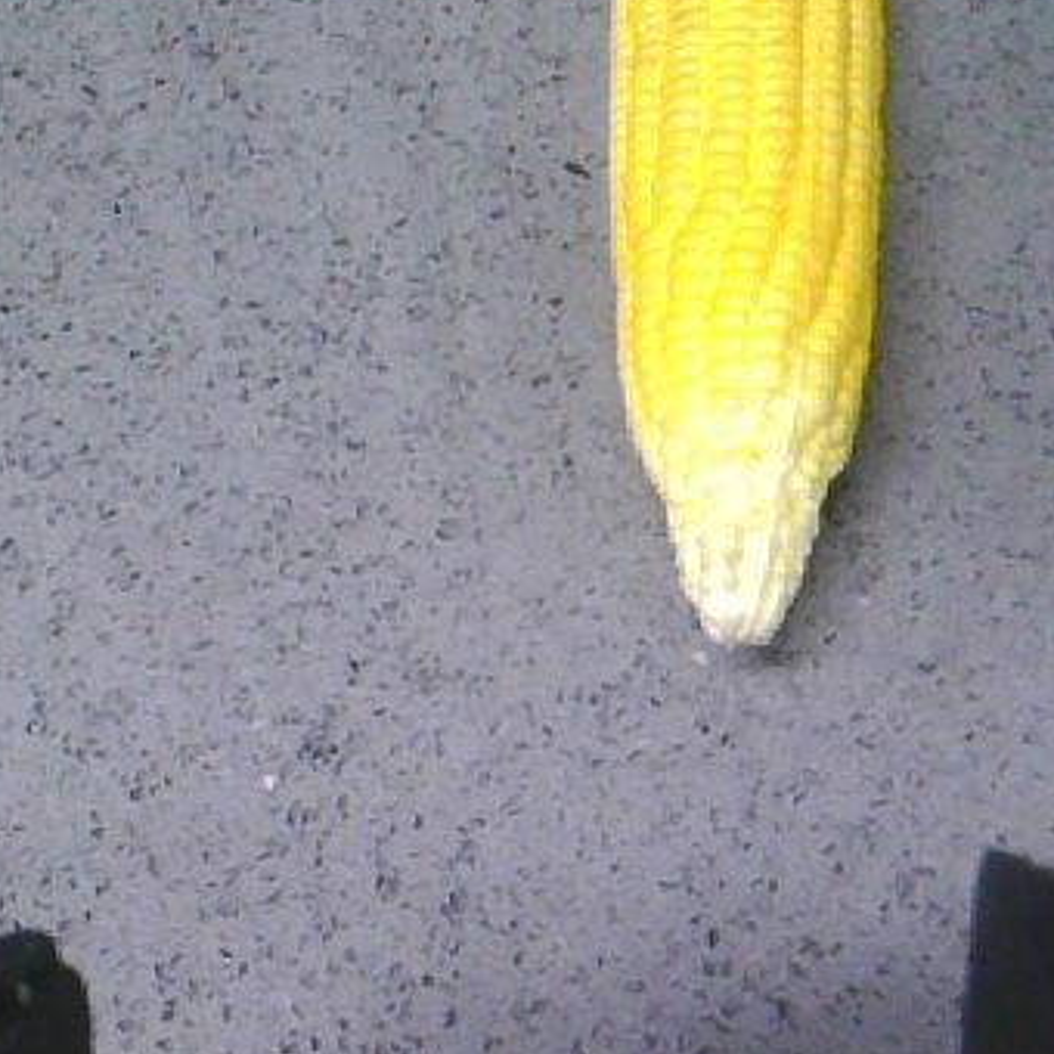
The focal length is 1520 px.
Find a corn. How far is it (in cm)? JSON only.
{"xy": [748, 4], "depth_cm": 27.3}
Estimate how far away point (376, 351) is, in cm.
29.8
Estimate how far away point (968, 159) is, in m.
0.315
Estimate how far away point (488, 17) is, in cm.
33.8
